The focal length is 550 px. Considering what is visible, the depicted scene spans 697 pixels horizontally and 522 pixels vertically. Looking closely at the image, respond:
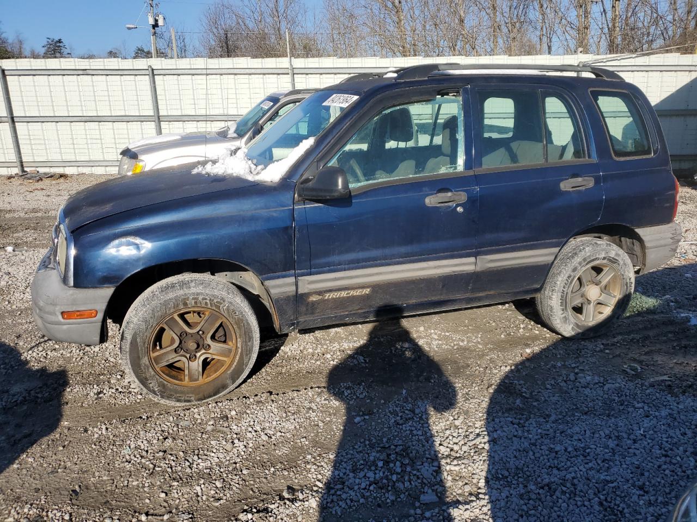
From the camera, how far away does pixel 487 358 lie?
414 centimetres

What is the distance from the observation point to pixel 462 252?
3.83 meters

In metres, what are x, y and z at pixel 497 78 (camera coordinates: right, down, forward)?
(1.09, -1.33, 3.99)

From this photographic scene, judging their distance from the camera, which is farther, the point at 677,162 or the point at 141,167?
the point at 677,162

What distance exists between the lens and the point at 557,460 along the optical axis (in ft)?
9.64

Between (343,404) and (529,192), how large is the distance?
1967 millimetres

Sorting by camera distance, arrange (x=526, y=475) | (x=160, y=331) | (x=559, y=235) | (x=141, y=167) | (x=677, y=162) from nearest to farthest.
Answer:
(x=526, y=475)
(x=160, y=331)
(x=559, y=235)
(x=141, y=167)
(x=677, y=162)

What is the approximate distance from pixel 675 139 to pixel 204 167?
13.2m

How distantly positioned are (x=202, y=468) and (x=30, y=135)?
13.1 metres

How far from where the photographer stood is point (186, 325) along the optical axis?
3.47 meters

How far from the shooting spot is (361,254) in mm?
3582

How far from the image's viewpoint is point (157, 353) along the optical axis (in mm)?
3404

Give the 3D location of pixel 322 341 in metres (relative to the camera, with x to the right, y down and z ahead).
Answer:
(-0.21, 0.65, 4.43)

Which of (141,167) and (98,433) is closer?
(98,433)

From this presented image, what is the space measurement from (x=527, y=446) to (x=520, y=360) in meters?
1.11

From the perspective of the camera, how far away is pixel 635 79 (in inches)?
517

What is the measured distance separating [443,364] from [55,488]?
254 centimetres

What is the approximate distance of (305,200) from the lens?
3.44m

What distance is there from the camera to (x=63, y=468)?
2963 mm

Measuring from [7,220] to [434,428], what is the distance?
8222 mm

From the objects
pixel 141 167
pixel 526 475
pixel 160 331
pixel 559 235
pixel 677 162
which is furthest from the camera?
pixel 677 162

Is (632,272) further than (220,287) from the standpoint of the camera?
Yes

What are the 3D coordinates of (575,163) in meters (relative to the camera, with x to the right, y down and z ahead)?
(1.69, -0.73, 4.08)
